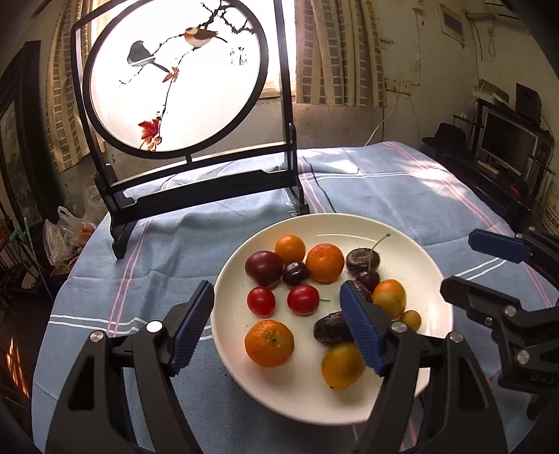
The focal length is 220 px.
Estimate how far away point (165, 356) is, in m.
0.061
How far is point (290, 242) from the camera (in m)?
0.249
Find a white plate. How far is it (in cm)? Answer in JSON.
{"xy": [293, 390], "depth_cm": 14.7}
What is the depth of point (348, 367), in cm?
13.4
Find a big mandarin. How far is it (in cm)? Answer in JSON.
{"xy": [325, 262], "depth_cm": 22.4}
